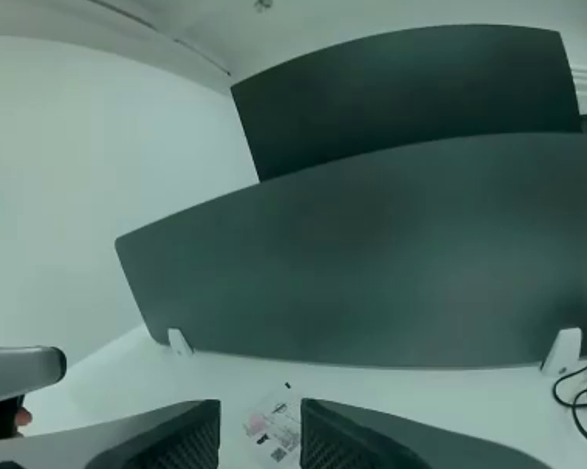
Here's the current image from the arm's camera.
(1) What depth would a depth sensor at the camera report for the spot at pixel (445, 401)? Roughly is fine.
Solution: About 19 cm from the camera.
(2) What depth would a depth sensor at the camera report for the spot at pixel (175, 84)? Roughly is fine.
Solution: About 198 cm from the camera.
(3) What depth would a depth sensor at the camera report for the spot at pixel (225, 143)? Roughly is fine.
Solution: About 253 cm from the camera.
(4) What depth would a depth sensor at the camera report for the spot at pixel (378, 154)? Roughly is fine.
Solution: About 22 cm from the camera.
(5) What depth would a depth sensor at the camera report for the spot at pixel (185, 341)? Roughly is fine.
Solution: About 37 cm from the camera.
